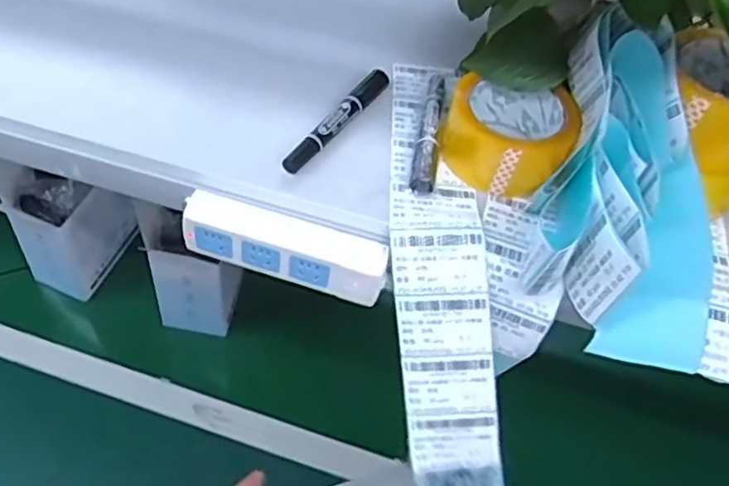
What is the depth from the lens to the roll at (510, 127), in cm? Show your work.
Opposite edges: (438, 135), (580, 135)
Actual span across the line of sight ≈ 11.8 cm
Span in the image = 580 − 438 = 142 px
Focal length ≈ 650 px
Distance from the camera = focal length × actual span ÷ span in the image = 650 × 11.8 ÷ 142 = 54.0 cm
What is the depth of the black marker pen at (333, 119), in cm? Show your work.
Opposite edges: (285, 171), (385, 71)
Actual span across the line of sight ≈ 12.3 cm
Span in the image = √((385 − 285)² + (171 − 71)²) = 141 px
Distance from the camera = focal length × actual span ÷ span in the image = 650 × 12.3 ÷ 141 = 56.7 cm
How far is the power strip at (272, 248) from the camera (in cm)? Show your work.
Opposite edges: (182, 215), (386, 276)
Actual span across the line of sight ≈ 17.6 cm
Span in the image = √((386 − 182)² + (276 − 215)²) = 213 px
Distance from the camera = focal length × actual span ÷ span in the image = 650 × 17.6 ÷ 213 = 53.7 cm
